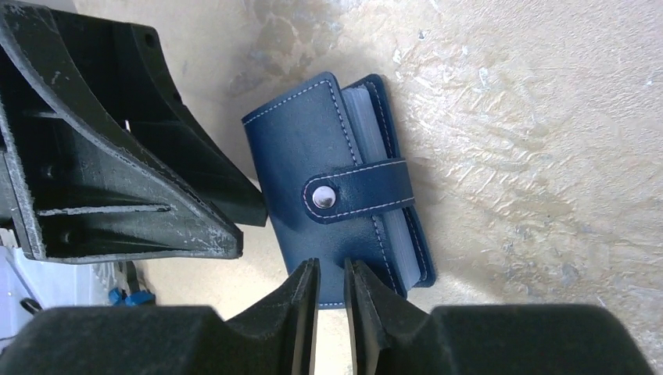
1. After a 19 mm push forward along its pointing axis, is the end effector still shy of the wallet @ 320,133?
Yep.
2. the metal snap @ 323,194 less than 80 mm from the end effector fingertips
Yep.
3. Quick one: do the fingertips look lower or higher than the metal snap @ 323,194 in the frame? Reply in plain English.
In the frame, the fingertips appear lower than the metal snap @ 323,194.
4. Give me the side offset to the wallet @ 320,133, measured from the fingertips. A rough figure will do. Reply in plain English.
4 mm to the left.
